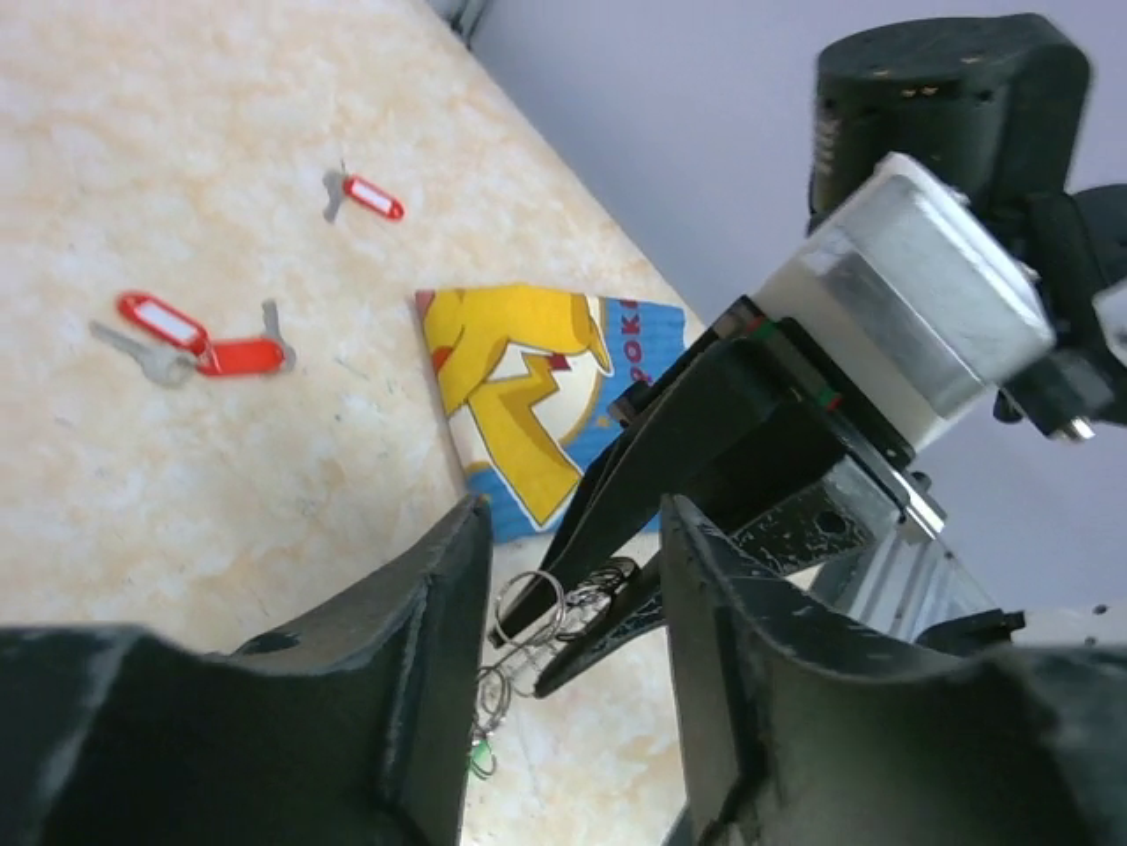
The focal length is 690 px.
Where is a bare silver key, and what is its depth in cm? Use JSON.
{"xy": [166, 365], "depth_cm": 36.3}
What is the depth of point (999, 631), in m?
0.400
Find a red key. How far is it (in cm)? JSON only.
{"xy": [138, 307], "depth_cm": 36.9}
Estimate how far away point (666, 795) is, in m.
0.394
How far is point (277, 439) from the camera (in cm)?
37.8
